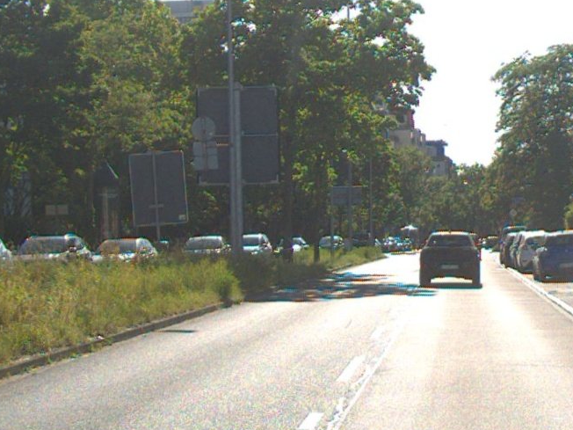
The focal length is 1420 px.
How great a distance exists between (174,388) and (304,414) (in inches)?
105

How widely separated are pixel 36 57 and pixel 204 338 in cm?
3741

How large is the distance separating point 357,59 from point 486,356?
31.0 metres

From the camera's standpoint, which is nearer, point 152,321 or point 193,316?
point 152,321

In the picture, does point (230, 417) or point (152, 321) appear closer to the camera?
point (230, 417)

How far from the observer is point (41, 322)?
1799 centimetres

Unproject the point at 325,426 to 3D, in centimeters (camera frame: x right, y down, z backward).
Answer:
(31, 157, -1117)

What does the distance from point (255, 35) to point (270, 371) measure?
31.9m

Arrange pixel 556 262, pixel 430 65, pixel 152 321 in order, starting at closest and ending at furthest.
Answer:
pixel 152 321, pixel 556 262, pixel 430 65

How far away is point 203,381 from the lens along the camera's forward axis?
1493 centimetres

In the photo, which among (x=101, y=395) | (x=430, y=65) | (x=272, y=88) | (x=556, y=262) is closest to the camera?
(x=101, y=395)

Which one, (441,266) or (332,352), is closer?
(332,352)

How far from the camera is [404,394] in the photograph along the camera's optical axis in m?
13.4

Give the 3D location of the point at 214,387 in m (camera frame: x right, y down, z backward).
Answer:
(-0.70, 1.62, -14.20)

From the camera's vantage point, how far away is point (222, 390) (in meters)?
13.9

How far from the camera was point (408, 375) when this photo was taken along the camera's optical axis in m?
15.2

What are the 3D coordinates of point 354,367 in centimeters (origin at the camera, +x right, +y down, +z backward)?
(77, 164, -1618)

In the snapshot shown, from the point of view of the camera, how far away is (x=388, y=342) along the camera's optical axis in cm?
1955

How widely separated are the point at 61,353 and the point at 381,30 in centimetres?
3274

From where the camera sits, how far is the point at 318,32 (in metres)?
47.1

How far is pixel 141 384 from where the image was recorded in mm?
14644

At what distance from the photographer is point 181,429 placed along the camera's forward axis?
11.2 metres

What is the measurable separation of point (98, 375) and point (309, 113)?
36536 mm
